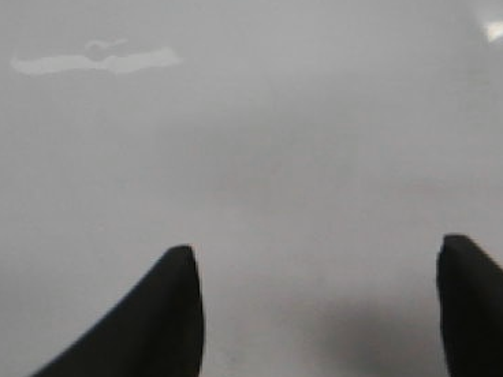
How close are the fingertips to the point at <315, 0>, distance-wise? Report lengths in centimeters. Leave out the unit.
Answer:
8.7
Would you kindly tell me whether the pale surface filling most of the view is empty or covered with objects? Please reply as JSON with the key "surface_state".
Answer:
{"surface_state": "empty"}
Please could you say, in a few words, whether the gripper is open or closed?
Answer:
The gripper is open.
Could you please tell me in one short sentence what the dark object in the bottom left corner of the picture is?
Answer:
It appears to be one of the gripper's dark fingers.
